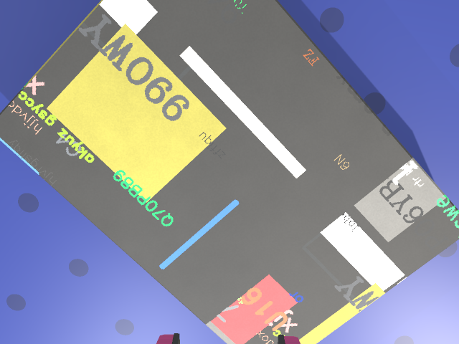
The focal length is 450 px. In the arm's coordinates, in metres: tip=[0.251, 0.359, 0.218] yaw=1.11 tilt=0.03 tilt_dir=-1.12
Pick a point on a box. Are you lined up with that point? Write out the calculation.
Box: at (230, 164)
Where the gripper would land: (236, 170)
Gap right in the picture ≈ -0.003 m
Gap up in the picture ≈ 0.003 m
Picture right, in the arm's axes = (cos(yaw), sin(yaw)) = (cos(1.11), sin(1.11)) = (0.445, 0.896)
Picture up, in the arm's axes = (-sin(yaw), cos(yaw)) = (-0.896, 0.445)
Move = gap right · picture right + gap up · picture up = -0.003 · (0.445, 0.896) + 0.003 · (-0.896, 0.445) = (-0.004, -0.001) m
Target = tip + move = (0.251, 0.359) + (-0.004, -0.001) = (0.247, 0.358) m
Distance to move = √((-0.004)² + (-0.001)²) = 0.004 m
Lined up (within 0.02 m)? 0.004 < 0.02, so yes
